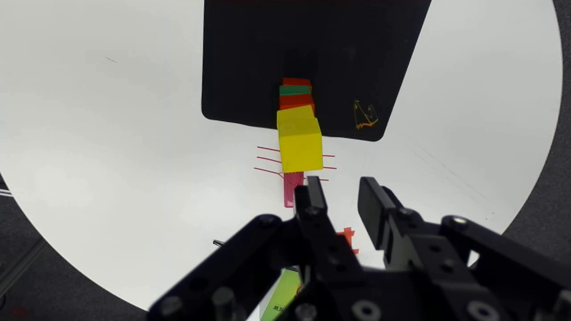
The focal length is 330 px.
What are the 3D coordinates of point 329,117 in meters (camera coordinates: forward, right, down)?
(0.628, 0.086, -0.086)

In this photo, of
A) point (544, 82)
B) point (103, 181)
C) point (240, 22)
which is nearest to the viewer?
point (240, 22)

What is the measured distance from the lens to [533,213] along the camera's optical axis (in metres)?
1.850

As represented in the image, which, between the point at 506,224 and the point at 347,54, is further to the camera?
the point at 506,224

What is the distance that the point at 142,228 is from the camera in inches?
29.90

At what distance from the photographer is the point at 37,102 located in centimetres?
60.8

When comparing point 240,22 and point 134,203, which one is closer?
point 240,22

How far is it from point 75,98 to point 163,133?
16.5 centimetres

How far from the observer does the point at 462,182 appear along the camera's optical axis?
2.325 ft

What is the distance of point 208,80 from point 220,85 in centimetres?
2.3

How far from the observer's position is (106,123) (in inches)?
24.78

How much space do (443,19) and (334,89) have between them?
210mm

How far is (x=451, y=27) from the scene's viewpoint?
1.818 feet

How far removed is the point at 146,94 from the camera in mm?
602

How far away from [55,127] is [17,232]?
169.5 centimetres

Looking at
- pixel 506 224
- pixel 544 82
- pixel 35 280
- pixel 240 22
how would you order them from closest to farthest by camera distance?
1. pixel 240 22
2. pixel 544 82
3. pixel 506 224
4. pixel 35 280

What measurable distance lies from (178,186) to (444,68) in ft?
1.877

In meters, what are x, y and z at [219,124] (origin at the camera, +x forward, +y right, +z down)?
(0.633, -0.128, -0.072)

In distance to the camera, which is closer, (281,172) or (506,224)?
(281,172)

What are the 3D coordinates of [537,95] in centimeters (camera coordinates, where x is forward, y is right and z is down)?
(61.6, 47.5, -12.6)

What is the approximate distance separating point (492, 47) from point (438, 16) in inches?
4.62

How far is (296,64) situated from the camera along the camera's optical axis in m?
0.576

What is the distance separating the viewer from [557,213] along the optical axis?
6.078 ft
